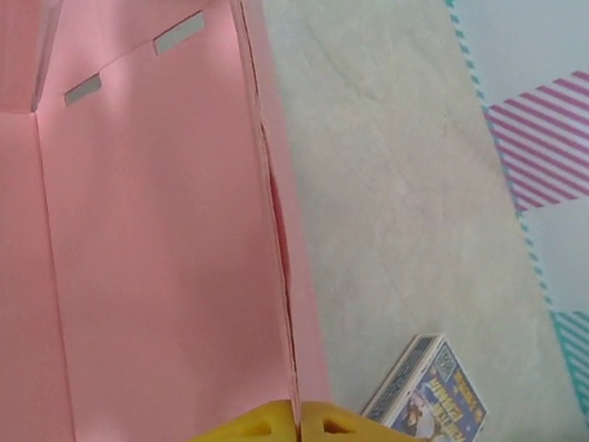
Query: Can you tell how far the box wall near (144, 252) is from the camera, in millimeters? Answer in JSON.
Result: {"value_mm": 162}
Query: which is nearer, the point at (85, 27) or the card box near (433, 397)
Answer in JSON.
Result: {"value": "point at (85, 27)"}
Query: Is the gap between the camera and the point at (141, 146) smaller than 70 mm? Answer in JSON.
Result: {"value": false}
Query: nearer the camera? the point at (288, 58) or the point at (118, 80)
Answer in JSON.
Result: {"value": "point at (118, 80)"}
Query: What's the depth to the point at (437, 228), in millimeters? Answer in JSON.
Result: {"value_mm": 315}
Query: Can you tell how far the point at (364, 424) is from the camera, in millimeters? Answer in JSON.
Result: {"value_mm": 79}
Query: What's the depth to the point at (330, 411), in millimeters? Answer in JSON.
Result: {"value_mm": 84}
